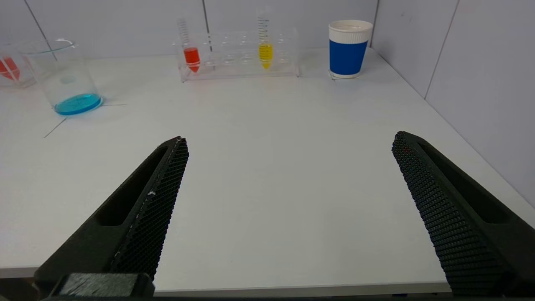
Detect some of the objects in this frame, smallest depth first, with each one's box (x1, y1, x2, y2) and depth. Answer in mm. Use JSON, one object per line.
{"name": "clear beaker", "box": [19, 39, 102, 115], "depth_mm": 406}
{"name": "blue and white cup", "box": [329, 20, 373, 79], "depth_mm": 468}
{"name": "yellow liquid tube", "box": [259, 43, 273, 69], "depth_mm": 520}
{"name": "red liquid tube", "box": [183, 47, 200, 73], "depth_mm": 524}
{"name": "clear test tube rack", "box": [174, 28, 300, 82], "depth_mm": 557}

